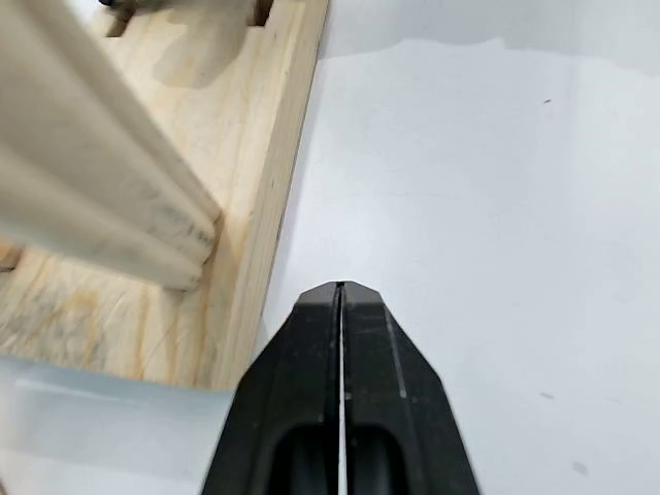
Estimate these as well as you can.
pixel (202, 233) distance from lens: 0.112 m.
distance from pixel (197, 227) to pixel (189, 45): 0.125 m.
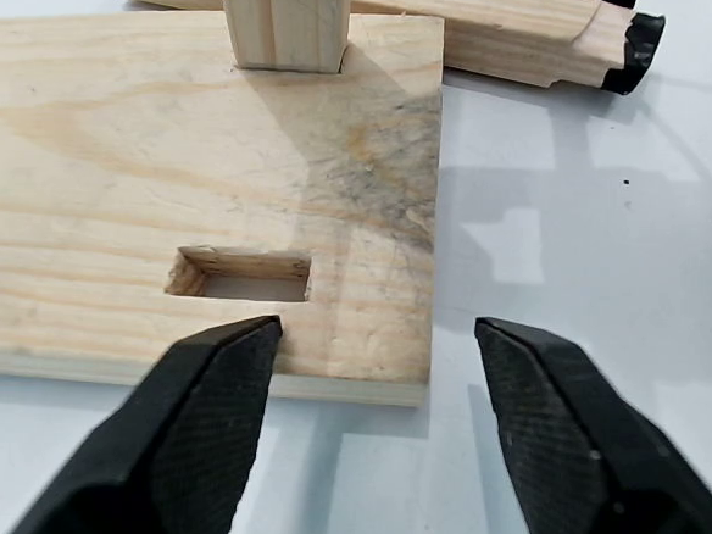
pixel (188, 223) distance from lens: 0.115 m.
distance from pixel (296, 372) to pixel (406, 24): 0.152 m.
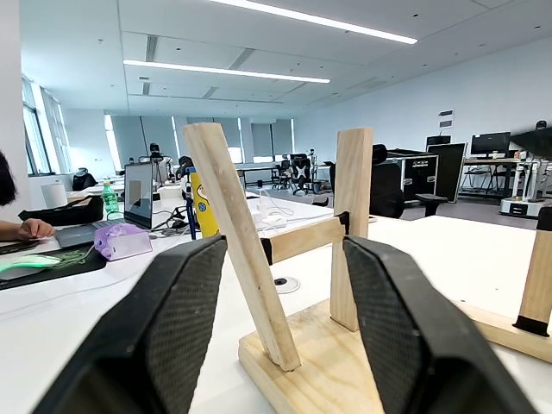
pixel (187, 311) distance from lens: 0.068 m.
distance from pixel (96, 204) to pixel (189, 311): 1.303 m.
